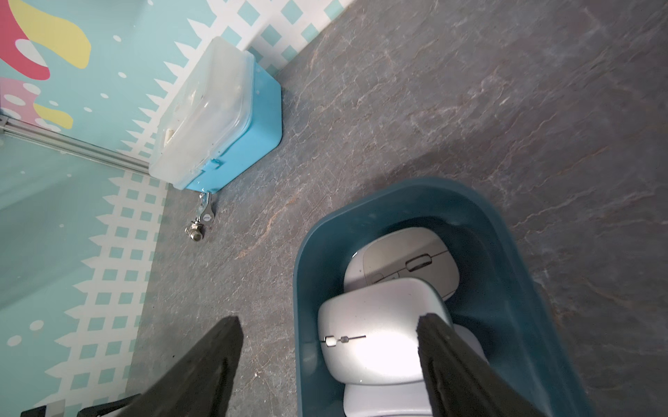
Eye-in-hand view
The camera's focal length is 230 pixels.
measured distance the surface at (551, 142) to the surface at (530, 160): 16mm
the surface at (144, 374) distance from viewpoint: 546mm
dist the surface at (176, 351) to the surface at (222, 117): 443mm
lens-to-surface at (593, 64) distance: 167mm
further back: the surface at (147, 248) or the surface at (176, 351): the surface at (147, 248)
